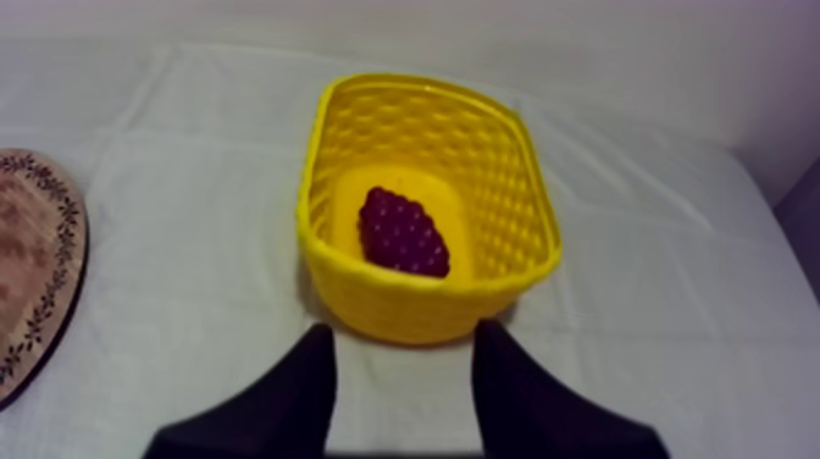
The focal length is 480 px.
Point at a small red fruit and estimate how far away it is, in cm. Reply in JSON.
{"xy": [403, 243], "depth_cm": 37.0}
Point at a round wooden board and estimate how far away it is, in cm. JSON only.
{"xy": [44, 225], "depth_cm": 33.5}
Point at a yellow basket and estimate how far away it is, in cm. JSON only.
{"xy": [416, 137], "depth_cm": 45.0}
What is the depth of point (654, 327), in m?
0.42
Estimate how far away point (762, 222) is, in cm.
60.3
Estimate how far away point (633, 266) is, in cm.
47.2
